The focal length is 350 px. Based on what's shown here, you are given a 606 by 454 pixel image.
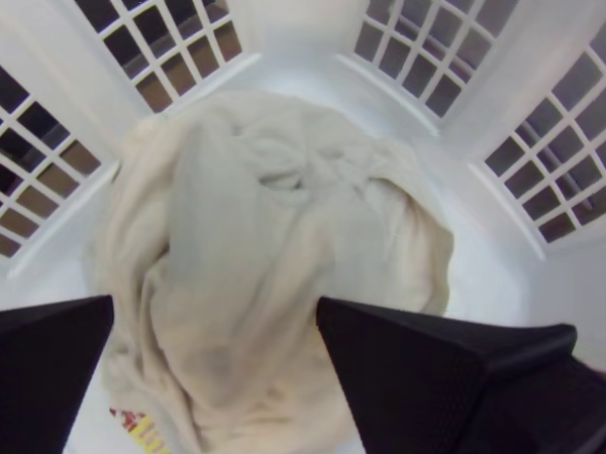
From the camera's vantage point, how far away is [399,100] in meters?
0.219

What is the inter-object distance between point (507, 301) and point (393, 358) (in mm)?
175

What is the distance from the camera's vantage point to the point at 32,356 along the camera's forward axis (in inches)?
1.97

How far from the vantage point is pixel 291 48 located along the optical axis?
0.221m

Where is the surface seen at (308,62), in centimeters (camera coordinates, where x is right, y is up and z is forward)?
(0.9, 11.6, 23.0)

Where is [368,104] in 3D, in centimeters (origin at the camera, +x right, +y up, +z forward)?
(4.8, 8.3, 22.9)

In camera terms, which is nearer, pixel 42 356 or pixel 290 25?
pixel 42 356

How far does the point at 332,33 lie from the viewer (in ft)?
0.706

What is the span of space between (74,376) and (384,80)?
0.234m

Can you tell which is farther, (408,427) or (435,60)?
(435,60)

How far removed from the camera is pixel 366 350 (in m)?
0.087

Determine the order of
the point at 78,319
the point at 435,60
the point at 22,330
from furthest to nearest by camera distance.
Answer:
the point at 435,60 > the point at 78,319 > the point at 22,330

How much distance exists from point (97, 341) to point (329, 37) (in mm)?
227

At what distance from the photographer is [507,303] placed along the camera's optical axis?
0.201 metres

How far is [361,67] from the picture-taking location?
0.227 meters

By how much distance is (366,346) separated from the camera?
0.087m

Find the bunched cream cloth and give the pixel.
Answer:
[270,272]

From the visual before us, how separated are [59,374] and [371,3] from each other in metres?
0.244
